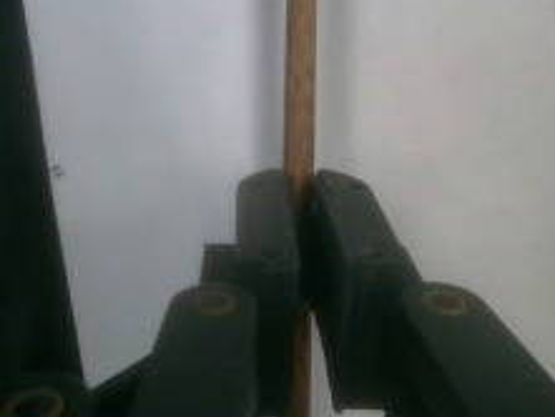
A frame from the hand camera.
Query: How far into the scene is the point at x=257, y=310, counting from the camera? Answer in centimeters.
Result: 6.8 centimeters
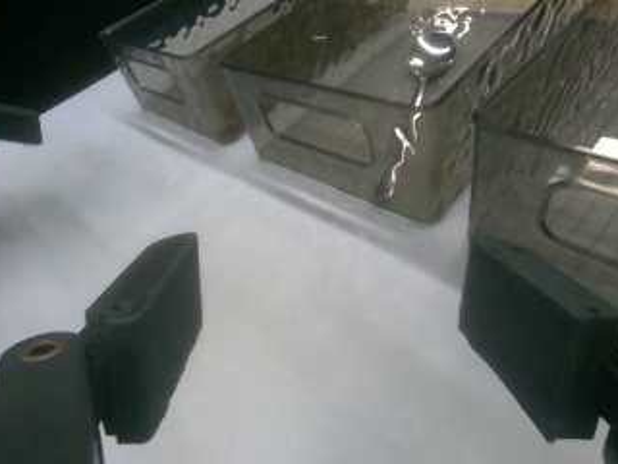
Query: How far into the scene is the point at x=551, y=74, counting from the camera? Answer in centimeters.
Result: 21.0 centimeters
